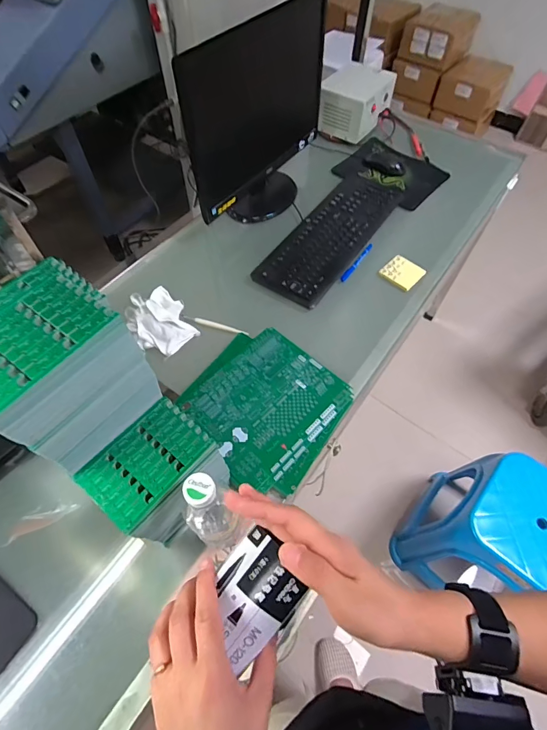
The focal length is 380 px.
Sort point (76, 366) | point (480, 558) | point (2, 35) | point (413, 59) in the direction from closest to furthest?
1. point (76, 366)
2. point (480, 558)
3. point (2, 35)
4. point (413, 59)

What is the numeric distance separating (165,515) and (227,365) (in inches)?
11.50

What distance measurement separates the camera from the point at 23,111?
111.9cm

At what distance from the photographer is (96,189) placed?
1.558 metres

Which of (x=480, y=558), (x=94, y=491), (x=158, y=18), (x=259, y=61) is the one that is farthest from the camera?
(x=158, y=18)

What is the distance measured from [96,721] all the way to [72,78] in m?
1.567

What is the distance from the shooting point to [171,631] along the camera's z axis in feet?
0.978

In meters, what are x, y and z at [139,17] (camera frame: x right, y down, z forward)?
(-0.430, -1.116, 1.237)

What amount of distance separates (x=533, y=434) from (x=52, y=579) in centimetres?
154.0

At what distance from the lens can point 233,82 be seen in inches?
28.75

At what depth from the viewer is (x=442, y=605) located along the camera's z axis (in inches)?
11.29

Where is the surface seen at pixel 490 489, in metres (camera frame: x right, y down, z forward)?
(0.529, 0.302, 0.939)

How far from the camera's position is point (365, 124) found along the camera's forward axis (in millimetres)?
1076

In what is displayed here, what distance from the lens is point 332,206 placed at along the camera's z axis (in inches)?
37.24

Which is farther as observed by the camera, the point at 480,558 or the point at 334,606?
the point at 480,558

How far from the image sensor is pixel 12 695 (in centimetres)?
47.1

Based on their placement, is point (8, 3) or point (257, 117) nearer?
point (257, 117)

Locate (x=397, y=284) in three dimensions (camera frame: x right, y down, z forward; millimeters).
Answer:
(271, -174, 838)

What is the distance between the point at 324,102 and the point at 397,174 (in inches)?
11.05

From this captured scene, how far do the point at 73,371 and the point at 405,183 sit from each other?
998mm

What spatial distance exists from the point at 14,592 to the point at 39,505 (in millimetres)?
260

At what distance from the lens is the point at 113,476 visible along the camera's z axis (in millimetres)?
416
